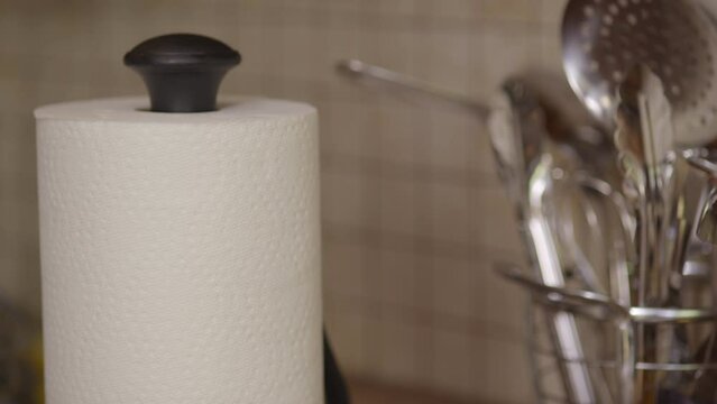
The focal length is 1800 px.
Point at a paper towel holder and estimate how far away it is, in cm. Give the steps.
Location: (182, 71)
Edges: (125, 64), (237, 64)
Apparent size = 237 - 125 = 112 px
Real size ~ 4.9 cm
Distance from the camera = focal length * real size / apparent size = 1800 * 4.9 / 112 = 78.8 cm
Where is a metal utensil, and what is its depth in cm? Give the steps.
Location: (407, 85)
Edges: (337, 64), (488, 111)
Apparent size = sqrt((488 - 337)**2 + (111 - 64)**2) = 158 px
Real size ~ 8.8 cm
Distance from the camera = focal length * real size / apparent size = 1800 * 8.8 / 158 = 100.3 cm
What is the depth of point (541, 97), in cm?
102.8
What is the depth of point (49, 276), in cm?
79.9
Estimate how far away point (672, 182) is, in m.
0.877
